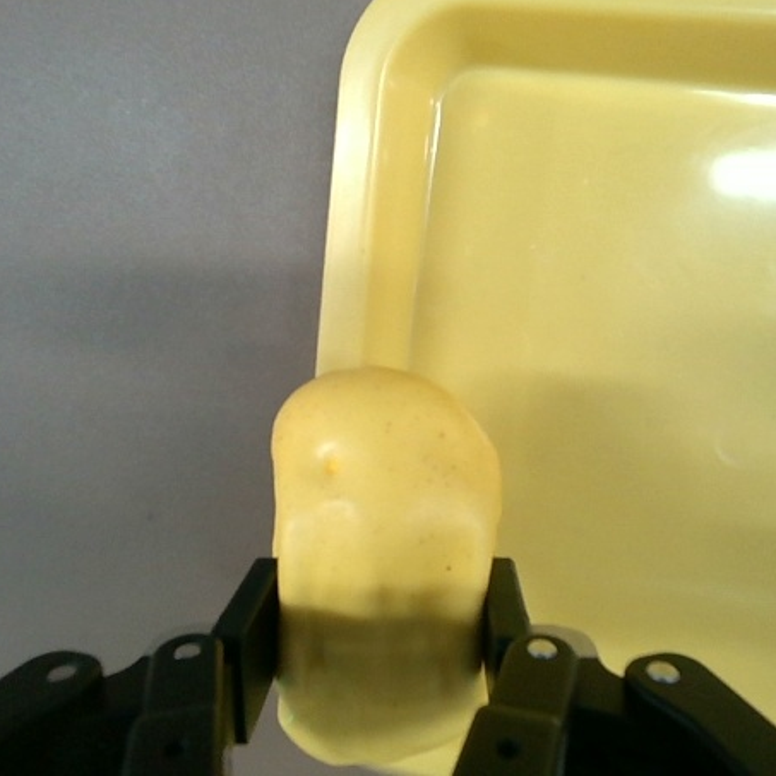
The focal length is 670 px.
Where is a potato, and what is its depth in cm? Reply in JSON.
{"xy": [386, 521], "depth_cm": 13.1}
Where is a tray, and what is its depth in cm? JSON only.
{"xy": [694, 381], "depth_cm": 22.1}
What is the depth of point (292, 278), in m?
0.244
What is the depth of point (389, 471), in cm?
13.3
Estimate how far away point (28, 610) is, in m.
0.295
